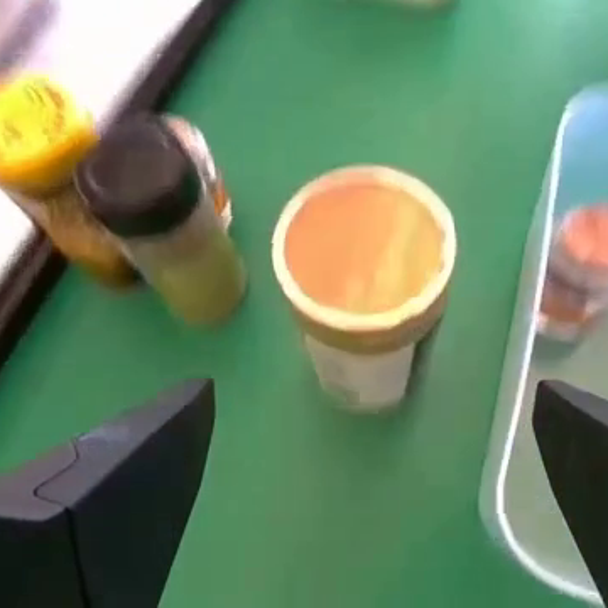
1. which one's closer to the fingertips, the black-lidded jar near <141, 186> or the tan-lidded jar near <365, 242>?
the tan-lidded jar
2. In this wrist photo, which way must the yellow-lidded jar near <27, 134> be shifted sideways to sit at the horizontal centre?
right
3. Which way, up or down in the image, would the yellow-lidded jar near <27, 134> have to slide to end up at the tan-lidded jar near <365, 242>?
down
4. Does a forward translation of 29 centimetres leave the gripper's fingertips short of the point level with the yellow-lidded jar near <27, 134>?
no
